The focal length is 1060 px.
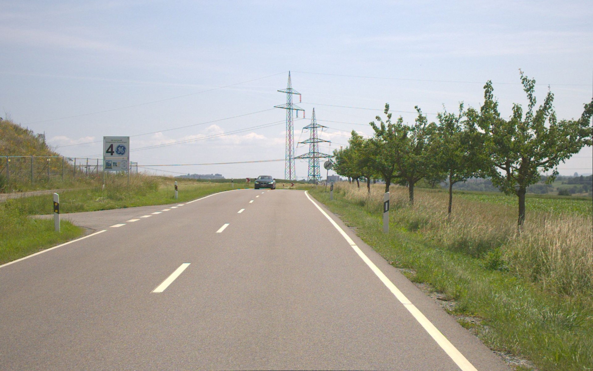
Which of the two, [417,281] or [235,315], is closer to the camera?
[235,315]

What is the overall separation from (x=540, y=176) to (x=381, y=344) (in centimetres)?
1474

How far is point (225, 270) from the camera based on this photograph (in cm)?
1603

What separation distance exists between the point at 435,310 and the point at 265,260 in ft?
20.8

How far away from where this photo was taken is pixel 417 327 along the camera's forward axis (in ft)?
34.7

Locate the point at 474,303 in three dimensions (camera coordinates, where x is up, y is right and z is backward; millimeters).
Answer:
(-1365, 2045, -12000)

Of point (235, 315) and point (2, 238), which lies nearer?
point (235, 315)

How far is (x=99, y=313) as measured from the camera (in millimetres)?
11297

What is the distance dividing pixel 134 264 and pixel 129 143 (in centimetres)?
3722

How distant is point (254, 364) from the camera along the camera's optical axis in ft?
27.5

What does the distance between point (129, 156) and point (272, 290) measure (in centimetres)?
4121

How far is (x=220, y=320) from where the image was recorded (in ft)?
35.5

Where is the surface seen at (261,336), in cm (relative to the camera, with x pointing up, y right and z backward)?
(-142, -31, -976)

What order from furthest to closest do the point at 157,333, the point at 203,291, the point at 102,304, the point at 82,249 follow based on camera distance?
the point at 82,249, the point at 203,291, the point at 102,304, the point at 157,333

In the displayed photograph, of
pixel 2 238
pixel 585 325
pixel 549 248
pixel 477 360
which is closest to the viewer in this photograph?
pixel 477 360

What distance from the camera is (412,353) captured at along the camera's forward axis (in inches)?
356

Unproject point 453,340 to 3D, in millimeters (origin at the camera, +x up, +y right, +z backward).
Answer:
(-1452, 1465, -9760)

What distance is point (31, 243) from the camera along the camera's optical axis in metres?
21.1

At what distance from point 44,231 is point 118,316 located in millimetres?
14265

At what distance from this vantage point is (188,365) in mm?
8261

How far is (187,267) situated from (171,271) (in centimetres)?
46

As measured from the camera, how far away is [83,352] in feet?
29.0

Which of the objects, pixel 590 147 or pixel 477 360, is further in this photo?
pixel 590 147
